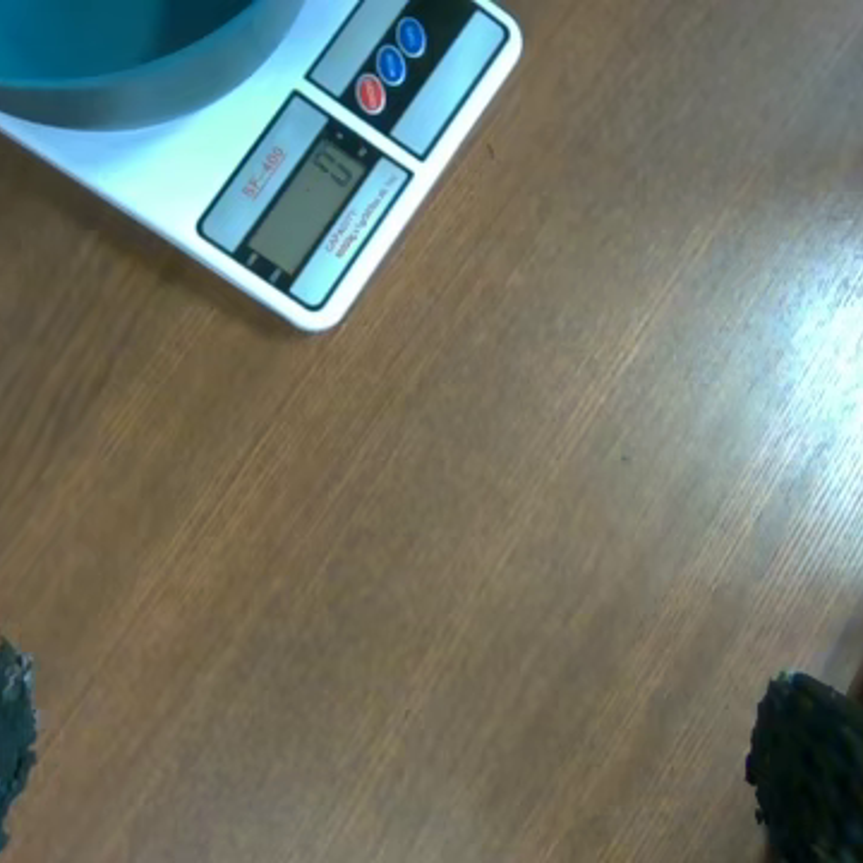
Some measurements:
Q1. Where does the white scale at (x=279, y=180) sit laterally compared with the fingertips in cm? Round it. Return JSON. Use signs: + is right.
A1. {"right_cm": -5}

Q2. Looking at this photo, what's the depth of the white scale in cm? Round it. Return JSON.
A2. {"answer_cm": 30}

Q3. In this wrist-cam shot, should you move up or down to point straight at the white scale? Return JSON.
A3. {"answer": "up"}

